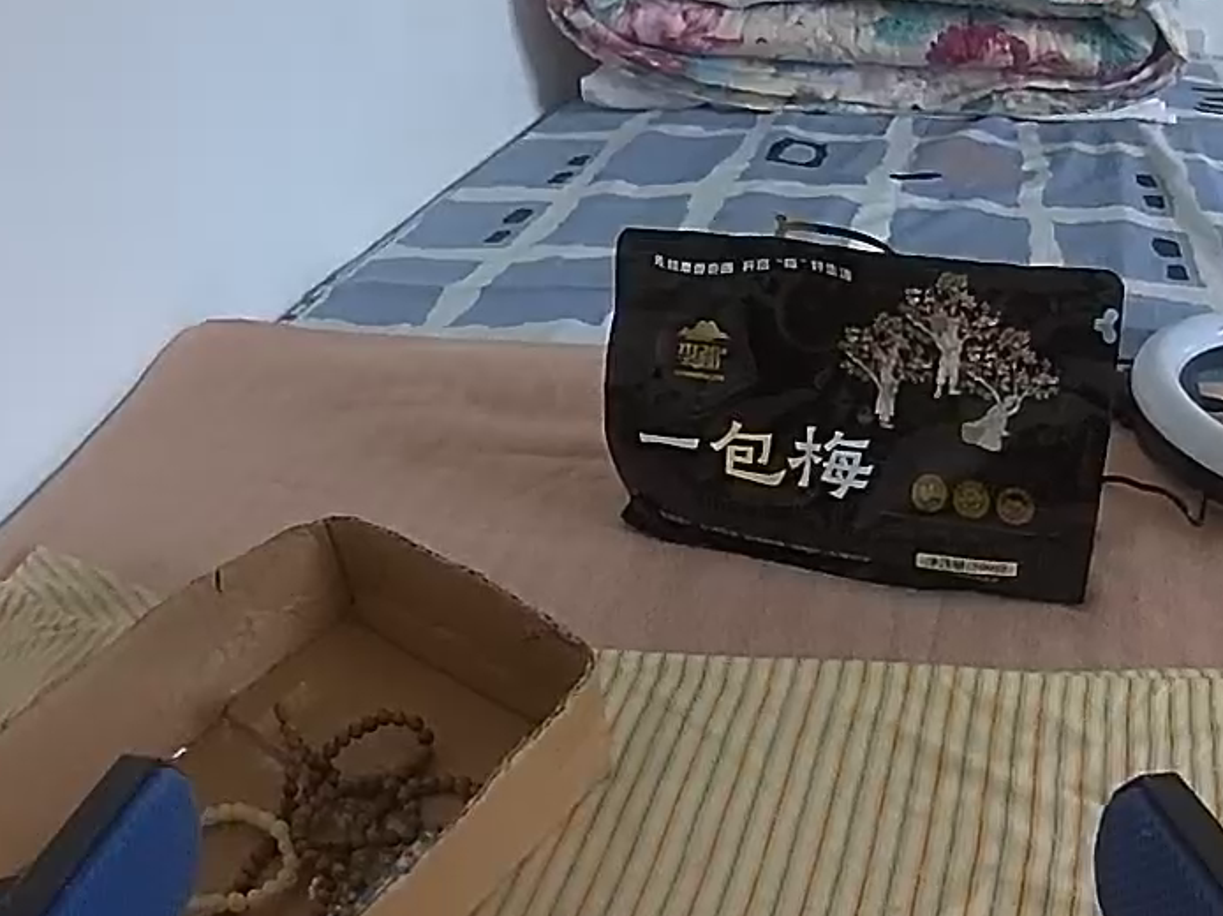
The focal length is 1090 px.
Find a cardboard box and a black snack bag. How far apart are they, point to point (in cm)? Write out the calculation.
Cardboard box: at (330, 622), depth: about 49.1 cm
Black snack bag: at (829, 407), depth: about 48.8 cm
Offset across the image: about 25.0 cm
Depth offset = 49.1 - 48.8 = 0.3 cm
Distance = sqrt(offset across the image^2 + depth offset^2) = sqrt(25.0^2 + 0.3^2) = 25.0 cm
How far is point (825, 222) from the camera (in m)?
0.89
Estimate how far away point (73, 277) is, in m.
0.66
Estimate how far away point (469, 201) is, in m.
1.05
